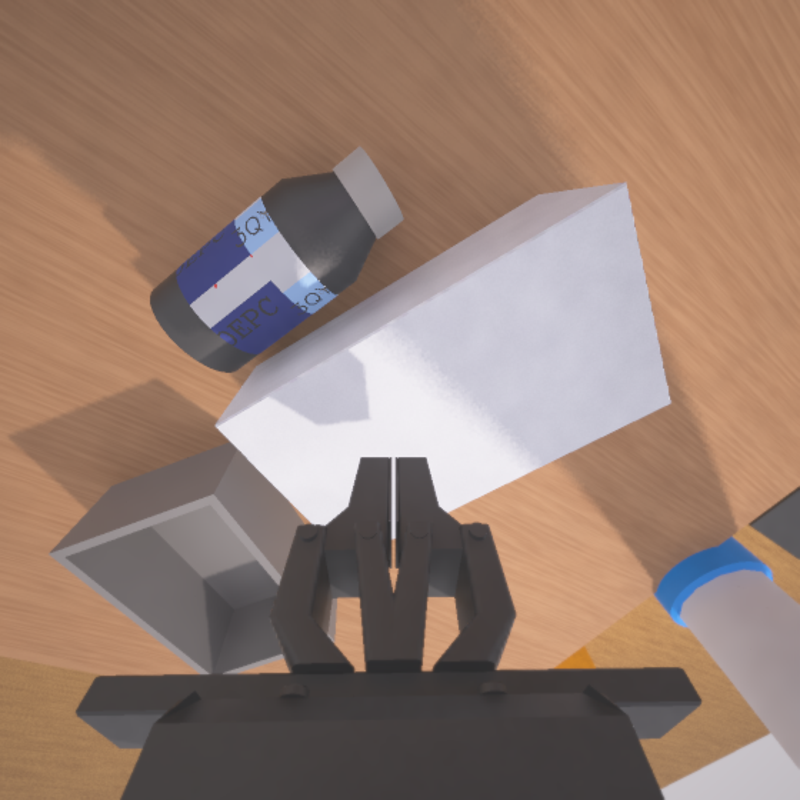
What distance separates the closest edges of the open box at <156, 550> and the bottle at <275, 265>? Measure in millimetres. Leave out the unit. 54
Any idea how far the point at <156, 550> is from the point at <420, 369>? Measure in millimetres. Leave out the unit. 216
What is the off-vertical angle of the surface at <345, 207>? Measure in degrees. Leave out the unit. 63
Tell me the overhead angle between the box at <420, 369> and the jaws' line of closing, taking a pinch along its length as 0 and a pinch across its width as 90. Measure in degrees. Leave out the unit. 30
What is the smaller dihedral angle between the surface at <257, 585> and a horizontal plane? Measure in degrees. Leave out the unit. 0
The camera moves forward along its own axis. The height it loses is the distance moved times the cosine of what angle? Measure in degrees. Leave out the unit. 28
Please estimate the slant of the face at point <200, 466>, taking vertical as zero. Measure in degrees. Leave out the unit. 0
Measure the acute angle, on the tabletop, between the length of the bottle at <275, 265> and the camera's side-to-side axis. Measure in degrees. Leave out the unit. 34
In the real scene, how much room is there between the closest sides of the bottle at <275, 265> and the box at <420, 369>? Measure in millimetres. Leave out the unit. 7
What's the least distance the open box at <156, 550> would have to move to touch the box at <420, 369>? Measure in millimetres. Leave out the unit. 35
